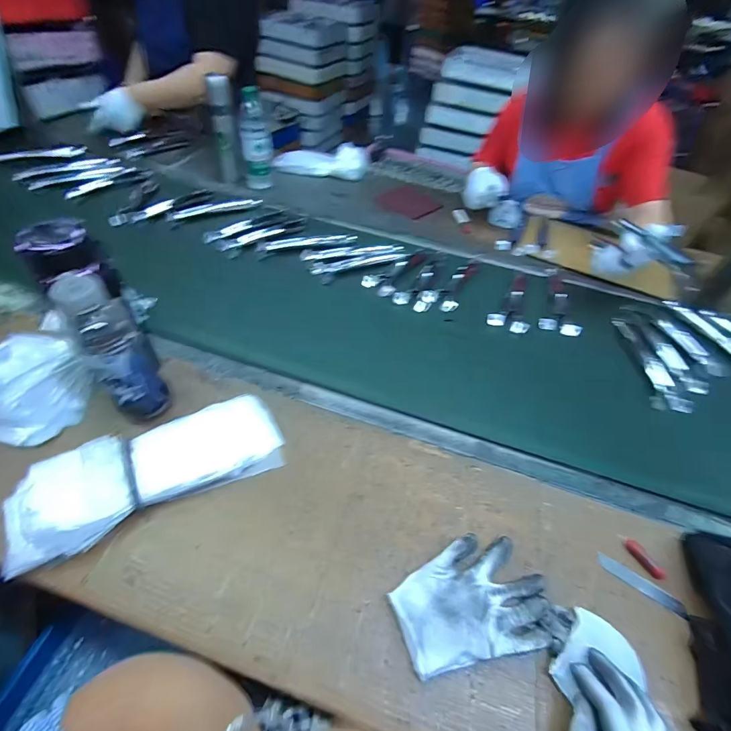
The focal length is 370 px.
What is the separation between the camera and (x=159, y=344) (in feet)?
2.014

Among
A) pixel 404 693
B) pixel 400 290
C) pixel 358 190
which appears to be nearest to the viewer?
pixel 404 693

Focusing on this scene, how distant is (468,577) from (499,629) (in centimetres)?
5.6

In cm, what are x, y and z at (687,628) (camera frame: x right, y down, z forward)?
(36.7, 29.9, 42.5)

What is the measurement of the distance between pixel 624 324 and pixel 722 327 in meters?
0.216

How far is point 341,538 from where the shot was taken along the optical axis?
18.02 inches

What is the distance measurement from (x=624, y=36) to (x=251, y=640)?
116.8 centimetres

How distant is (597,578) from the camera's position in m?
0.459

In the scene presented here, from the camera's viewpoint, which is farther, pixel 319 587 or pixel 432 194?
pixel 432 194

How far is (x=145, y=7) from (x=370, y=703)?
1.712 meters

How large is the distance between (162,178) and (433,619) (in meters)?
1.203

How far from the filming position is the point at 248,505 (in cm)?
47.3

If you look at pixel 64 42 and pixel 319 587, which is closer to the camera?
pixel 319 587

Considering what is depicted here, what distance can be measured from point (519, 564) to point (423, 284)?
1.727ft

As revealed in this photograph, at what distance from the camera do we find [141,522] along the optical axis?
44.4 centimetres

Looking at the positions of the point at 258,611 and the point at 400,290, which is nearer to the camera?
the point at 258,611

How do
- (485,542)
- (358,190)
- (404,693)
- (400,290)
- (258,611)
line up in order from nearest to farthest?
1. (404,693)
2. (258,611)
3. (485,542)
4. (400,290)
5. (358,190)

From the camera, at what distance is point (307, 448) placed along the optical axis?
1.730 feet

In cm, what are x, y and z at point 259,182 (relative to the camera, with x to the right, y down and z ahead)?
(-29.4, -50.8, 103.3)

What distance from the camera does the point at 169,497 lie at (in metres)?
0.453

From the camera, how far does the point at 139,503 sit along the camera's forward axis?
44.0cm

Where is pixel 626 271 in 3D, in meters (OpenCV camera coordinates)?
(0.481, -0.174, 0.689)

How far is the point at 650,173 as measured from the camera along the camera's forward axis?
34.37 inches
